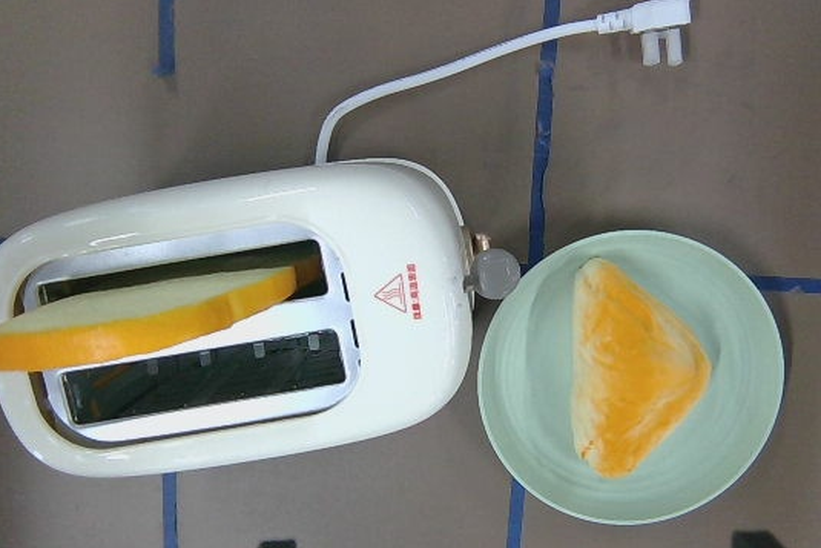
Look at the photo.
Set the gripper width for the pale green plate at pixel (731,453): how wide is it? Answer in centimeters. 20.1
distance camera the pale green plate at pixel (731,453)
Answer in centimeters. 48.6
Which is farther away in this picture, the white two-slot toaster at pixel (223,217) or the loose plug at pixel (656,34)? loose plug
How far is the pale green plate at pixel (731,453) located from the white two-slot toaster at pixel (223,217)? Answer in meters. 0.365
